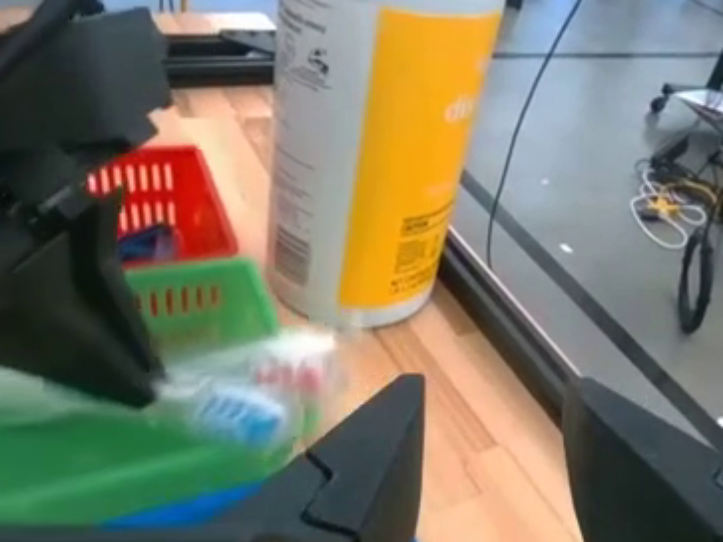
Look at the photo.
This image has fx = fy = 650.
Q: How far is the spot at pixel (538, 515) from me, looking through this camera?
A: 30.0 centimetres, roughly.
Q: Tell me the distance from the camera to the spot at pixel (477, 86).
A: It's 31.3 centimetres away.
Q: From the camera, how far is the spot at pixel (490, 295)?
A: Estimated at 40.2 centimetres.
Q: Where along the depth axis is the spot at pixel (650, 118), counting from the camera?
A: It's about 289.4 centimetres away.
